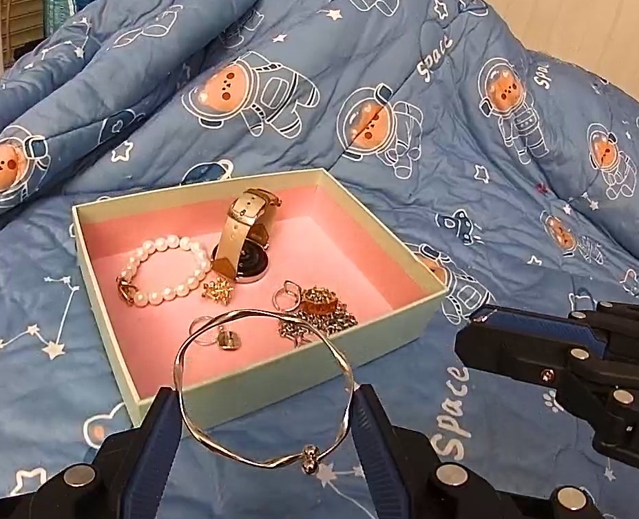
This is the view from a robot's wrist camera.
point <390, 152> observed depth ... 41.5 cm
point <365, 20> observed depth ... 35.7 cm
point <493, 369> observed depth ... 14.6 cm
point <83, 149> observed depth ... 28.8 cm
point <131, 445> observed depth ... 8.2 cm
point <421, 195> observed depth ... 43.7 cm
